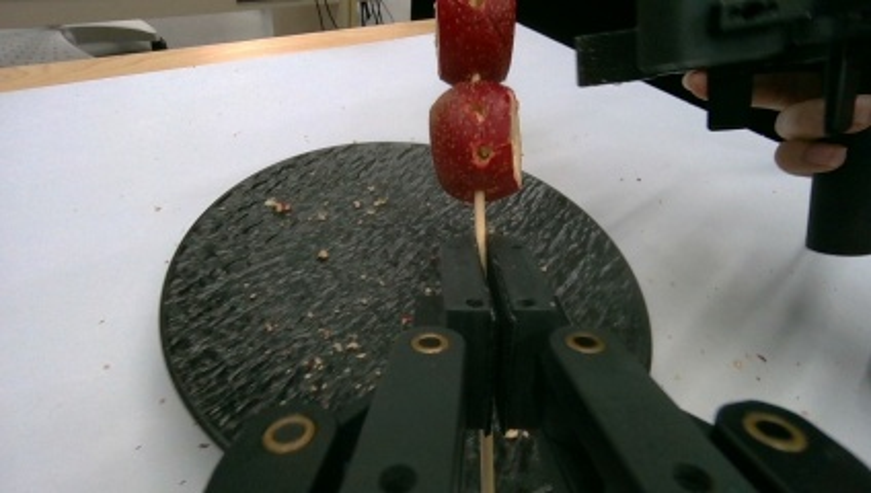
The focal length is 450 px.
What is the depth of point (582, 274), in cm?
22.2
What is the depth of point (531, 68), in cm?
46.7
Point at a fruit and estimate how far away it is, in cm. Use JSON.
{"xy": [473, 111], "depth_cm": 9.8}
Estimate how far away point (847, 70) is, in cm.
14.7
